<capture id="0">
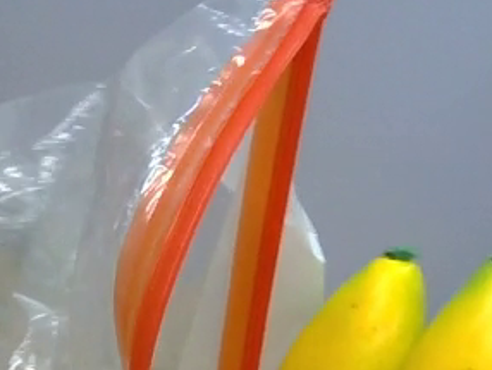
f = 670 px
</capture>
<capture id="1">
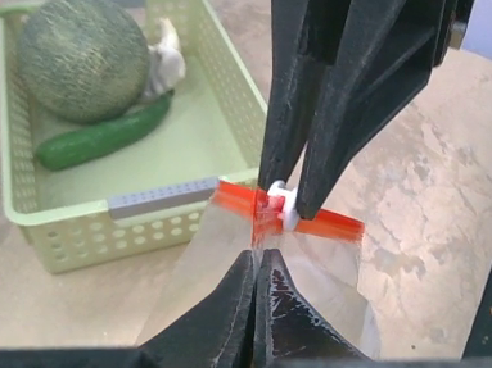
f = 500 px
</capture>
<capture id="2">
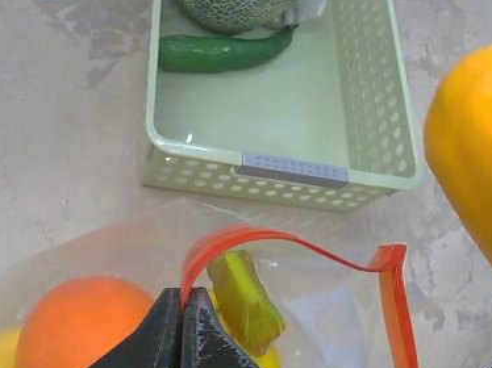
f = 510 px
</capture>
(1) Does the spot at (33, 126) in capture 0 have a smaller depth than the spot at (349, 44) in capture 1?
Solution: No
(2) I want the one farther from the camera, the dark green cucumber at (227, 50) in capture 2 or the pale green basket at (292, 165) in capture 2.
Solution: The dark green cucumber
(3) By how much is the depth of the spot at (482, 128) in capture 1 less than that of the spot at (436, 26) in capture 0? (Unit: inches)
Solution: 8.7 inches
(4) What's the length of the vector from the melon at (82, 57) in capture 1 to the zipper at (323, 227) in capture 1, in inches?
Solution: 12.6 inches
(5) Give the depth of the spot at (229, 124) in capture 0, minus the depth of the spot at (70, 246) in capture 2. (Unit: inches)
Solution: -9.4 inches
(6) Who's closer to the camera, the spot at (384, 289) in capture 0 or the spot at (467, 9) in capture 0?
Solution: The spot at (384, 289) in capture 0
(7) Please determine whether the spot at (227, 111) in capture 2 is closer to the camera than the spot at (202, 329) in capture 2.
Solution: No
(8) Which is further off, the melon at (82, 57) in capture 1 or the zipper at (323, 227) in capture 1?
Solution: The melon
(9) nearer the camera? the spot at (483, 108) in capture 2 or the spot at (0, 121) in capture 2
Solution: The spot at (483, 108) in capture 2
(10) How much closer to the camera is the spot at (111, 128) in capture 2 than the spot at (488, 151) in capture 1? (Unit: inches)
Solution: 5.2 inches
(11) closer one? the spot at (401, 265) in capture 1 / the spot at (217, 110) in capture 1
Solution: The spot at (401, 265) in capture 1
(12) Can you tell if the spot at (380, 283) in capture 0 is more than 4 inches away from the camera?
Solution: Yes
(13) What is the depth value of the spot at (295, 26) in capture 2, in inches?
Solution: 20.2 inches
